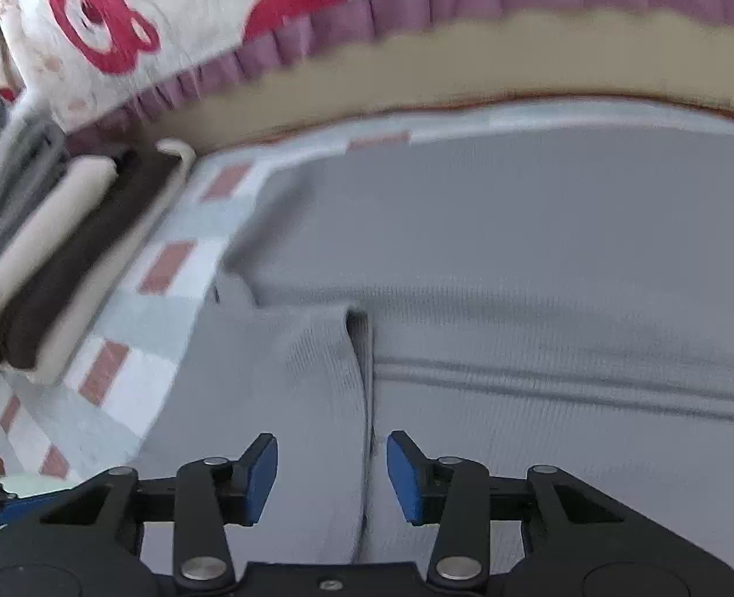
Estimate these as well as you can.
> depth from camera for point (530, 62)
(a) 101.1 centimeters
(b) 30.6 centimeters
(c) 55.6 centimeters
(b) 30.6 centimeters
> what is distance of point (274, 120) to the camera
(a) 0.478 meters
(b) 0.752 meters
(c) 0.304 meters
(a) 0.478 meters
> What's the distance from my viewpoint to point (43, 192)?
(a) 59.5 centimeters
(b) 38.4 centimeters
(b) 38.4 centimeters
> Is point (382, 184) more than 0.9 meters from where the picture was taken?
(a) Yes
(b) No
(b) No
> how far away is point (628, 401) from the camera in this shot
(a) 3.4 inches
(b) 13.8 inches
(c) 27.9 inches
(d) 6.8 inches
(d) 6.8 inches
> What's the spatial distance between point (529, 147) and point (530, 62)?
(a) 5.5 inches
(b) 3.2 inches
(b) 3.2 inches
